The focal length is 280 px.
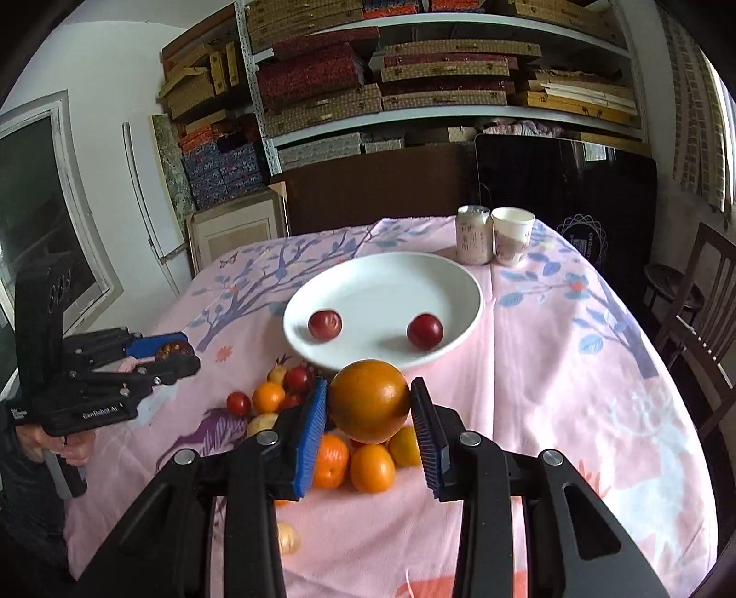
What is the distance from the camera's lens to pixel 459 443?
7.2 cm

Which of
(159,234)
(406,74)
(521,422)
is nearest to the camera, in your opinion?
(521,422)

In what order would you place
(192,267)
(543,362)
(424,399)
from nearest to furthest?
(424,399) < (543,362) < (192,267)

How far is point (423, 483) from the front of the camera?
19.7cm

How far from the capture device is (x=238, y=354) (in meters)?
0.370

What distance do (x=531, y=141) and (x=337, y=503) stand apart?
1.241 m

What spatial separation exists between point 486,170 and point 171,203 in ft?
5.312

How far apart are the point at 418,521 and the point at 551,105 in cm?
137.1

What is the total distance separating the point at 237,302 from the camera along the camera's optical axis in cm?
49.7

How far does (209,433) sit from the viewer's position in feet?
0.877

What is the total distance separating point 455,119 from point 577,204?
66.4cm

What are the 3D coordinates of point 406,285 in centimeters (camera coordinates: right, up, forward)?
(5.5, 4.3, 42.8)

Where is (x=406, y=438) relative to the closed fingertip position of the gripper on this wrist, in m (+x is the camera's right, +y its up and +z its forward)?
(0.027, -0.060, 0.073)

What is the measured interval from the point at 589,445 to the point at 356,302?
0.349m

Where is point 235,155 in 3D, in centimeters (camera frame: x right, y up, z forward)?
(-71.5, 84.4, 121.4)

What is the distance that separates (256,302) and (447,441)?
1.523ft

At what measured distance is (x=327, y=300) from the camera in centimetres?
42.9

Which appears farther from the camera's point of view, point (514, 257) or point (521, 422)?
point (514, 257)

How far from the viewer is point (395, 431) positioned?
0.117 m

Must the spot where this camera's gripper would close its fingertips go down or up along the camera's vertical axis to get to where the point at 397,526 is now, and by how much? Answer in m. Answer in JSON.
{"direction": "down", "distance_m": 0.124}

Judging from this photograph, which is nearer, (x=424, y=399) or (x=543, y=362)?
(x=424, y=399)

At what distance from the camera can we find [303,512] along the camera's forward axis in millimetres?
189

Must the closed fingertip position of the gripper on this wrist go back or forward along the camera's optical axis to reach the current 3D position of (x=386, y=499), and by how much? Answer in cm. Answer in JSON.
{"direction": "forward", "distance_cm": 6.3}

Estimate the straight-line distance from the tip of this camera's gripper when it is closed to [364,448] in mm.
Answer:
100

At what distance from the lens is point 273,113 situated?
3.296 ft

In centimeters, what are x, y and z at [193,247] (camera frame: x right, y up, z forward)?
(-100.1, 37.6, 135.7)

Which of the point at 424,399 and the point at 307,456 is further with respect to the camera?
the point at 424,399
